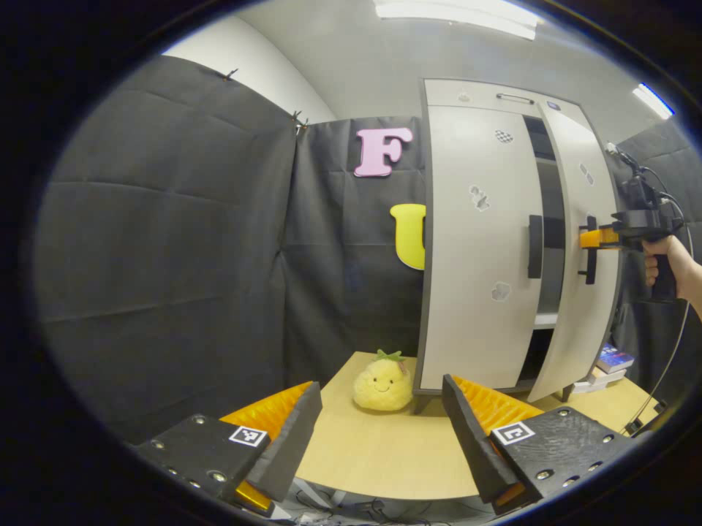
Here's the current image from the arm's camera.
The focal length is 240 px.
In this image, the depth of the yellow plush toy located at [382, 383] is roughly 0.569 m.
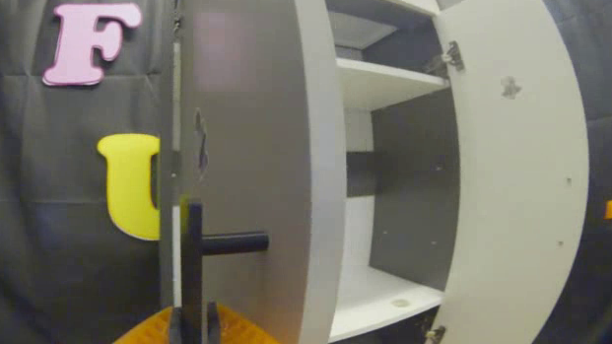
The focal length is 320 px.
In this image, the depth of the shoe cabinet located at [385, 88] is roughly 0.569 m.
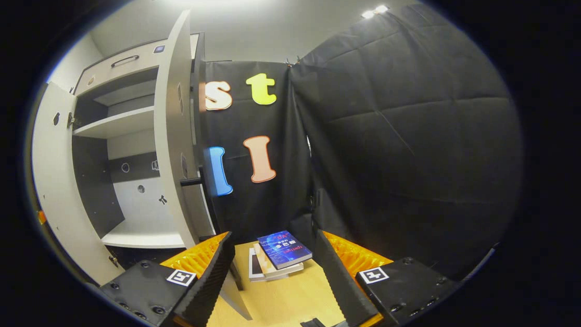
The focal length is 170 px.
In this image, the depth of the surface at [263, 92] is roughly 1.026 m.
